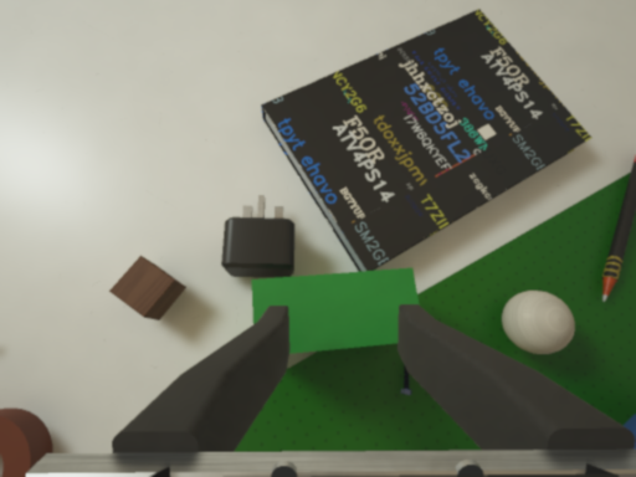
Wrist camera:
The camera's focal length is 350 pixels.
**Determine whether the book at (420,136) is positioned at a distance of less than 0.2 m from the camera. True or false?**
false

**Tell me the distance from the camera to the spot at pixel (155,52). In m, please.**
0.293

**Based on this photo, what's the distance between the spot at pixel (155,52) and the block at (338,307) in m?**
0.262

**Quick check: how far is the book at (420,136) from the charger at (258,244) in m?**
0.148

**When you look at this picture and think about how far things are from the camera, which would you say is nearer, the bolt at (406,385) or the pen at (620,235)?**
bolt

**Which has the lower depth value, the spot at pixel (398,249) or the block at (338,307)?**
block at (338,307)

